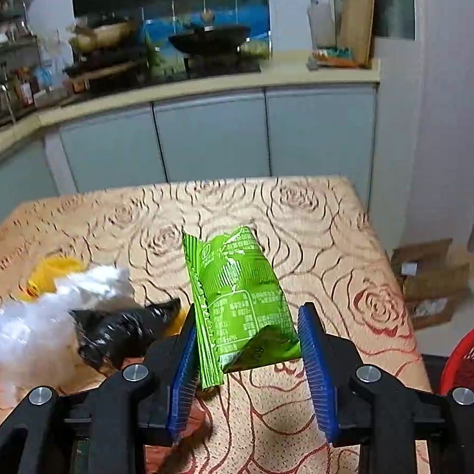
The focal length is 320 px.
[request] Looking at the gripper camera image, is the green snack packet wider than 0.5 in? (Y/N)
[reply] Y.
[request] Does the green snack packet lie farther from the camera than the white plastic bag @ (32, 336), or closer to it?
[reply] Closer.
[request] Horizontally in the photo, is the path from the green snack packet to the white plastic bag @ (32, 336) to the right or to the left?
[reply] Left.
